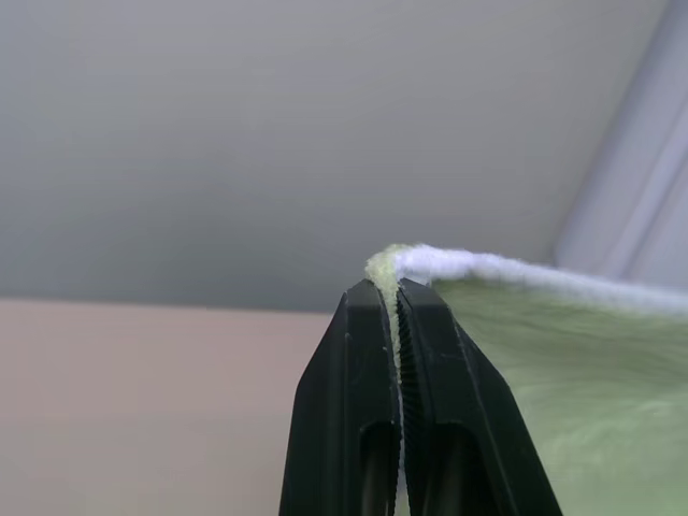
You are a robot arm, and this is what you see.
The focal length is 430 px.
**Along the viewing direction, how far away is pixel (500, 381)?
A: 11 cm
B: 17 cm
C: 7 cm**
C

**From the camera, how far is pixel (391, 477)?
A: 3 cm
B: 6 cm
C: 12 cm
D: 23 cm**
B

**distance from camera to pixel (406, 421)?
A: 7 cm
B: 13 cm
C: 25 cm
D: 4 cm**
A

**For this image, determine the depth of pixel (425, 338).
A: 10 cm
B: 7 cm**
B

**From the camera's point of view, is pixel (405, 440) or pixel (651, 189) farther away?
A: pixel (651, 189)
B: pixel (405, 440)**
A

